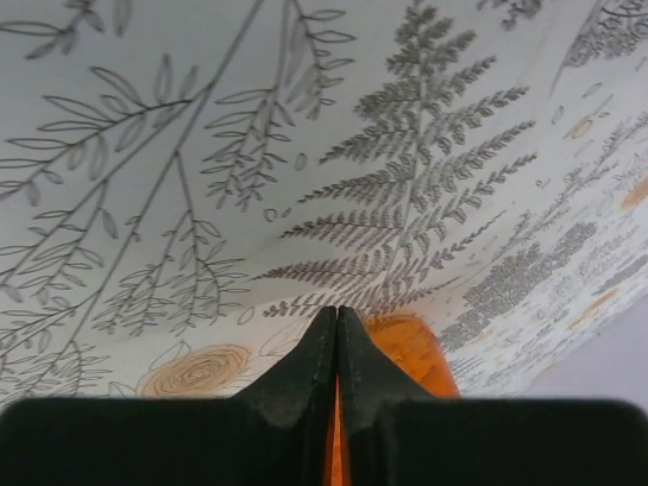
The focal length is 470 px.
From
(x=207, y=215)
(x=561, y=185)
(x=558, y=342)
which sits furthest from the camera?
(x=558, y=342)

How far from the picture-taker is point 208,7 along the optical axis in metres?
0.072

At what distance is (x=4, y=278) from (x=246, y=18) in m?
0.069

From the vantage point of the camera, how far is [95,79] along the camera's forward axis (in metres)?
0.073

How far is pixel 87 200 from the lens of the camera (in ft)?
0.291

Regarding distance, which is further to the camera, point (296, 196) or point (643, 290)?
point (643, 290)

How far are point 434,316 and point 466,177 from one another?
4.33 inches

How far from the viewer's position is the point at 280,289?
147 millimetres

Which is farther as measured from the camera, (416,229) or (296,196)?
(416,229)

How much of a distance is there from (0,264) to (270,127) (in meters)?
0.059

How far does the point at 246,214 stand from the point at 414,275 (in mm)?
93

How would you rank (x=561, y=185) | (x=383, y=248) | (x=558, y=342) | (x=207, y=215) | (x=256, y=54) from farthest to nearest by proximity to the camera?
1. (x=558, y=342)
2. (x=561, y=185)
3. (x=383, y=248)
4. (x=207, y=215)
5. (x=256, y=54)

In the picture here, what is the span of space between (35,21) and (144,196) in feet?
0.121

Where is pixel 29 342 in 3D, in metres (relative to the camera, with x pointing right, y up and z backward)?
(-0.070, -0.024, -0.112)

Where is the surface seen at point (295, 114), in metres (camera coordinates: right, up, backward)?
(-0.006, 0.026, -0.096)

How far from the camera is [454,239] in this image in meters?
0.178

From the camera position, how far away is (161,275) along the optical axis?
115mm

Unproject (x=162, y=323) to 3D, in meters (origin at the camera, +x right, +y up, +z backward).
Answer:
(-0.045, -0.023, -0.131)

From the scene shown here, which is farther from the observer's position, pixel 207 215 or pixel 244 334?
pixel 244 334

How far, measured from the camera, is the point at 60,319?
4.34 inches

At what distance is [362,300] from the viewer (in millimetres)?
181

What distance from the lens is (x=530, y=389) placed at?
0.776 meters

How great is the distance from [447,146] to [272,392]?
84 millimetres
